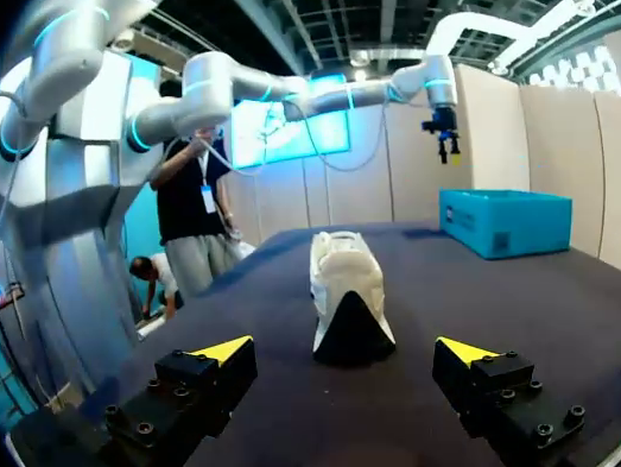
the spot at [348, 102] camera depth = 2.5 ft
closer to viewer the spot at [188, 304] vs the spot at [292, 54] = the spot at [188, 304]
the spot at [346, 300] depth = 0.8 ft
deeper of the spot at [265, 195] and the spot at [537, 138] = the spot at [265, 195]
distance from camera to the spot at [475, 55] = 12.3 ft
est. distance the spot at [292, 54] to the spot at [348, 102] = 14.8 ft
